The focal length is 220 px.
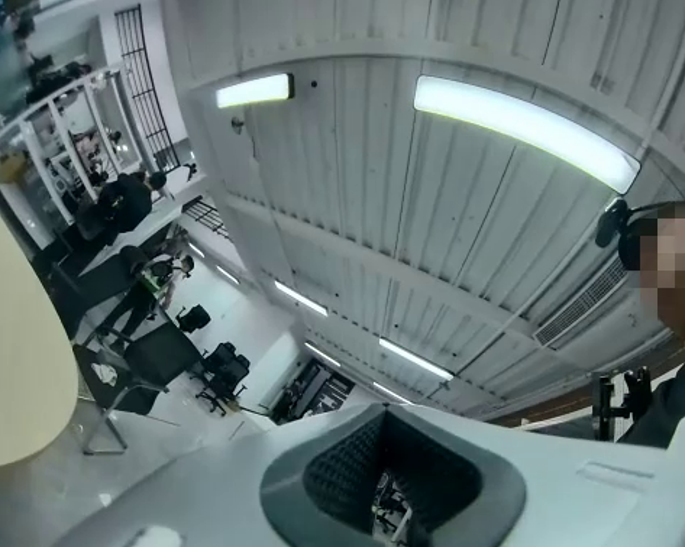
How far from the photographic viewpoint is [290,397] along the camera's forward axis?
20.766 feet

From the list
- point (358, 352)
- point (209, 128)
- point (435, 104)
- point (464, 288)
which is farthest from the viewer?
point (358, 352)

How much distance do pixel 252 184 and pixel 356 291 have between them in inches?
91.62

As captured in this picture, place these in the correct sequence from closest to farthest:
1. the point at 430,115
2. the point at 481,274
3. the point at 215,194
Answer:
the point at 430,115 < the point at 481,274 < the point at 215,194

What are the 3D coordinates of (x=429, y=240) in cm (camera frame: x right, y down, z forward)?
(83.0, -33.0, 199.9)

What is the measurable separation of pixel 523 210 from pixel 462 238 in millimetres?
576

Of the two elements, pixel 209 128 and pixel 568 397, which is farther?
pixel 209 128

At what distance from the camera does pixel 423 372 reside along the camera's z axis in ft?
12.64

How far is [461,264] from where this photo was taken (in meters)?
1.91

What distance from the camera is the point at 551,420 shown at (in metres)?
0.92

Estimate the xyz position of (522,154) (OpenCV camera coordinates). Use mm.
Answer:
(1124, -829, 1052)

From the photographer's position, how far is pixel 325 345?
20.501 feet

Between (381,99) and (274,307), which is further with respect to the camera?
(274,307)

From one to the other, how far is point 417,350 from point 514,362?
1635 millimetres

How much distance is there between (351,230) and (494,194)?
162.3cm

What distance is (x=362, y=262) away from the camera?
2.54 m

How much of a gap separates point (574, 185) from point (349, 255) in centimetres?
223.5

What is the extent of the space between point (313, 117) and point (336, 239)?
4.510 feet

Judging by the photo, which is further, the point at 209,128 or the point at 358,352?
the point at 358,352

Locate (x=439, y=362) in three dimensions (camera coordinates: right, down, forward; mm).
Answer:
(1631, 1528, 3286)

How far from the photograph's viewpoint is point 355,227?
2.54 metres

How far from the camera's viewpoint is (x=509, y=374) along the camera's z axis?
92.14 inches

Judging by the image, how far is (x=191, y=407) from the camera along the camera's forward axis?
3.33 m
